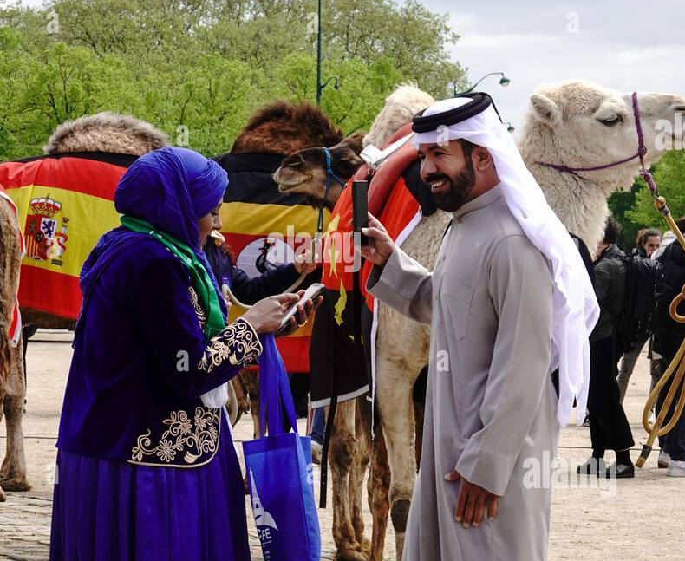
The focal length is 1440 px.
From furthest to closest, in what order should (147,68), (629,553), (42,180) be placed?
1. (147,68)
2. (42,180)
3. (629,553)

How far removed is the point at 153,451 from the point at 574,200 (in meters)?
2.73

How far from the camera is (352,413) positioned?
855 cm

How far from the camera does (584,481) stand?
12.4 meters

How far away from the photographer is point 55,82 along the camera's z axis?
120 ft

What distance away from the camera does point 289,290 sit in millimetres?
6574

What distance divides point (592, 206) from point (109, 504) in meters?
2.95

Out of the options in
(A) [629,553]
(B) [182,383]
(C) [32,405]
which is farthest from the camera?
(C) [32,405]

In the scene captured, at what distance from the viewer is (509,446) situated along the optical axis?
4.21 meters

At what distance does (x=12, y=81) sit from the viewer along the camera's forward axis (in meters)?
38.9

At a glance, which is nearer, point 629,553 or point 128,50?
point 629,553

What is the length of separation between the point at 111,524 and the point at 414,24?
195 ft

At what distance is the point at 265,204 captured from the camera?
10.4 m

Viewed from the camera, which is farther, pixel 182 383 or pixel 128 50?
pixel 128 50

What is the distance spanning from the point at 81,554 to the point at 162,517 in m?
0.29

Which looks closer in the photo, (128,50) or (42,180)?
(42,180)

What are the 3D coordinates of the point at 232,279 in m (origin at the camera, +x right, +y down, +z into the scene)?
(-0.69, -0.01, 9.00)

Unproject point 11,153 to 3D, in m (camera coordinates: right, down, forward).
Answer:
(-8.40, -3.22, 36.42)

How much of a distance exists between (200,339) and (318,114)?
18.8ft

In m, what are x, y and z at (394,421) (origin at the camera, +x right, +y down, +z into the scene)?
(0.24, 0.65, 6.62)

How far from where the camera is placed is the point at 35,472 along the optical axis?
1211 cm

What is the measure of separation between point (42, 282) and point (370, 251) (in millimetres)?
7633

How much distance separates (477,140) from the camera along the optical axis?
14.9 ft
